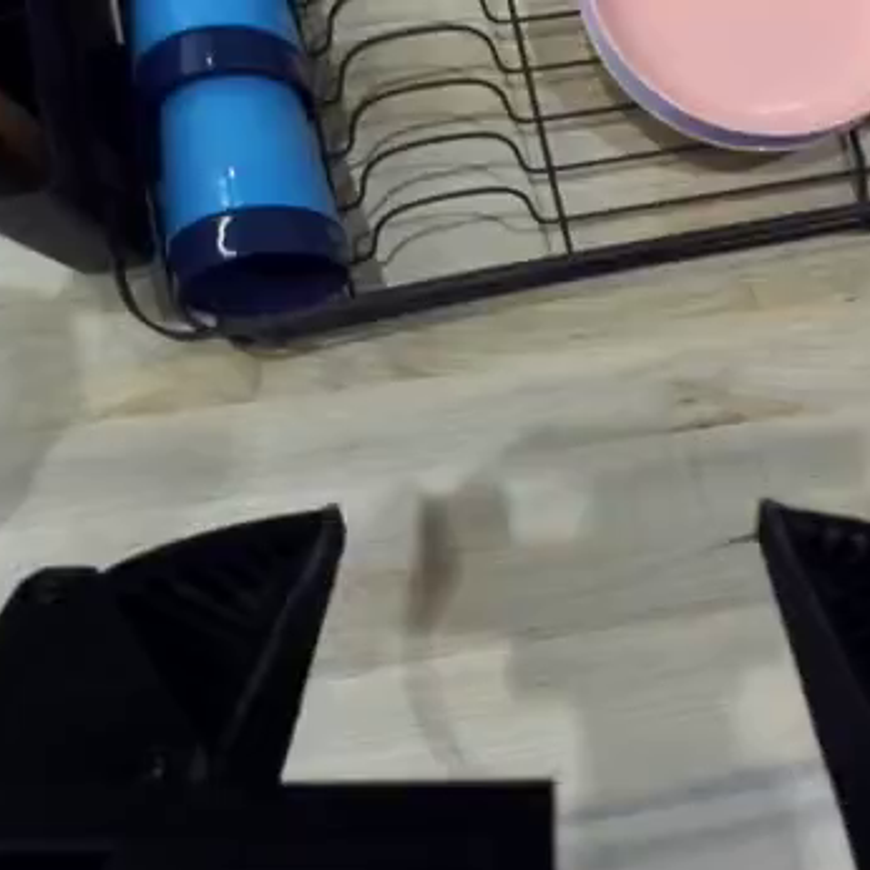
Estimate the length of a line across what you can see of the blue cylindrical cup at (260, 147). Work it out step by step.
True size ≈ 7.0 cm
Opposite edges: (153, 165), (319, 138)
Apparent size = √((319 - 153)² + (165 - 138)²) = 168 px
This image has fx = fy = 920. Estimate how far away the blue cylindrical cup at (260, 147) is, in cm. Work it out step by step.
Depth = focal length · true size / apparent size = 920 · 7.0 / 168 = 38.3 cm
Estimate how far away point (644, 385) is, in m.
0.47
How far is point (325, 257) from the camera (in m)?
0.39
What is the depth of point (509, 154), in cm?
47.4
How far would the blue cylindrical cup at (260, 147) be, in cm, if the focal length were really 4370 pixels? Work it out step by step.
Depth = focal length · true size / apparent size = 4370 · 7.0 / 168 = 182.1 cm
